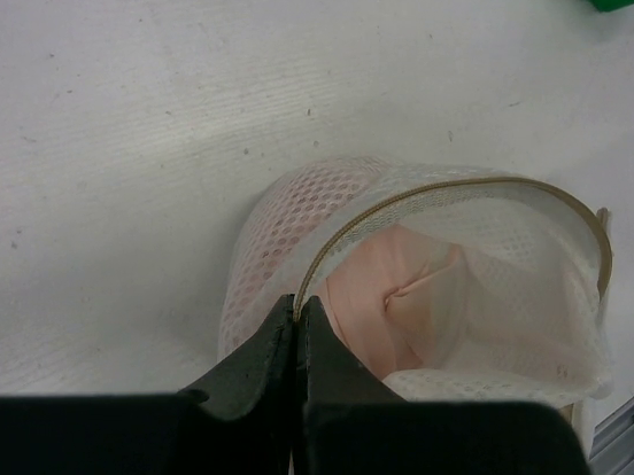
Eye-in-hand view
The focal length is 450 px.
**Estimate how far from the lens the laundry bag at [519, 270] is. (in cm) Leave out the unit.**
21.3

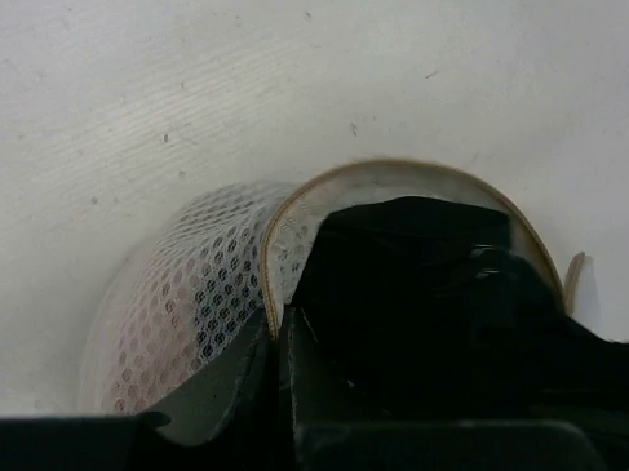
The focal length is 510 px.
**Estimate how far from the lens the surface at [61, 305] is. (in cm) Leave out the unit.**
22.5

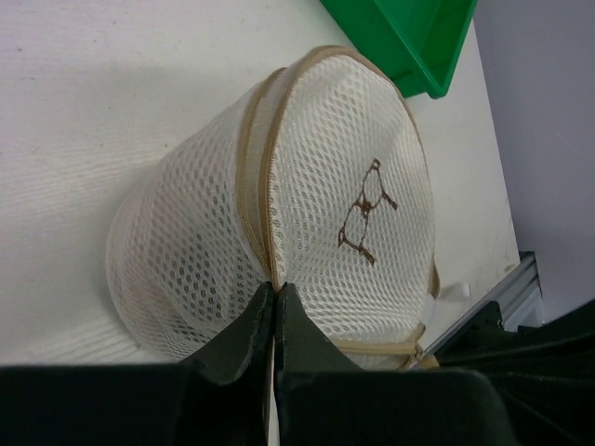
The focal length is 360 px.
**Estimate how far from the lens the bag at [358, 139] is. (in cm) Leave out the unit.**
18.4

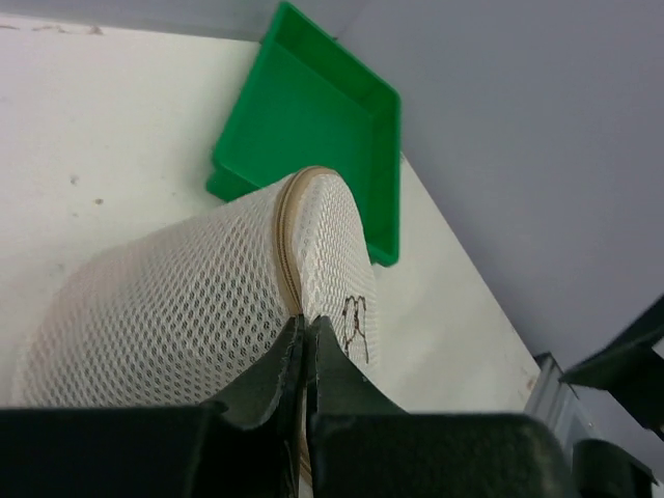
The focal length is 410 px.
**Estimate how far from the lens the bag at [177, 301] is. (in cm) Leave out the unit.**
16.8

